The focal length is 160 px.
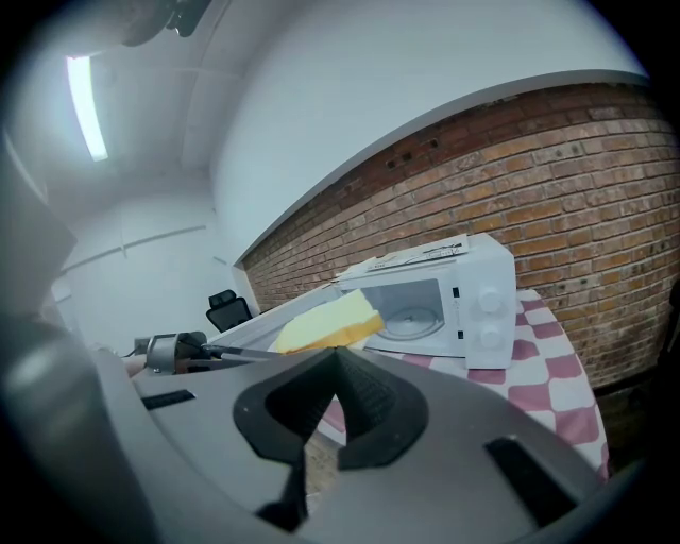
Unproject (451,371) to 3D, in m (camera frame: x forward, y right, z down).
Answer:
(0.283, 0.247, 0.232)

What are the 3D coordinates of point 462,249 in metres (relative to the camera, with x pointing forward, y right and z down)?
(0.260, 0.229, -0.036)

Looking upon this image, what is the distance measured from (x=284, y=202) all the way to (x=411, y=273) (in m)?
0.863

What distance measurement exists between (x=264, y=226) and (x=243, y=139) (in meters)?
0.841

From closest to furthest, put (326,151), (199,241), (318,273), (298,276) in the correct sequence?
(326,151) < (318,273) < (298,276) < (199,241)

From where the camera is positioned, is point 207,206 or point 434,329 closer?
point 434,329

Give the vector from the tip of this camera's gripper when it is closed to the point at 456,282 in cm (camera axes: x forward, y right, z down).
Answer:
(16.5, 23.0, -2.6)

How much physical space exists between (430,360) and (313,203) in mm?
956

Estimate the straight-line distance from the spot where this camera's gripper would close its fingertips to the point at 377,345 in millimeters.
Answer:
414

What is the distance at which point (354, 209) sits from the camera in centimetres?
78.3

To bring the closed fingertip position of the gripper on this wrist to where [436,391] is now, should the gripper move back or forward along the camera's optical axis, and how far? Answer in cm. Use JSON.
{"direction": "back", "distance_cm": 5.6}

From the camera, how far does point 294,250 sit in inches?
47.67

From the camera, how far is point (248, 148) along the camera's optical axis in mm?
1020

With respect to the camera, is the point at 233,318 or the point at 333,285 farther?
the point at 233,318

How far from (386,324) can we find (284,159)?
3.264 feet

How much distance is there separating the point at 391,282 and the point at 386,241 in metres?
0.407

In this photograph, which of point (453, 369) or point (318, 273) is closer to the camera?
point (453, 369)

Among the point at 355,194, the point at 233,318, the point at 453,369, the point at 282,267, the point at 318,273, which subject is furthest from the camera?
the point at 233,318

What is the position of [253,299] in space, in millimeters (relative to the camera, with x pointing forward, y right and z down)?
(2246, -1336, 468)

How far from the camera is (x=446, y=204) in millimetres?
519

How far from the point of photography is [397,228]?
2.211 ft

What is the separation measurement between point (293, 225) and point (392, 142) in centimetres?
84.3

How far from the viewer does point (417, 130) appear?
44.9cm

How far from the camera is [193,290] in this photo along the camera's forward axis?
1753mm

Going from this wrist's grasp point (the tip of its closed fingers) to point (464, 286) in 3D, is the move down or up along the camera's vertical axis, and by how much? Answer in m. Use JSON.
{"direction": "up", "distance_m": 0.022}

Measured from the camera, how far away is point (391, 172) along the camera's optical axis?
0.612 m

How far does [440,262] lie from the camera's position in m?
0.283
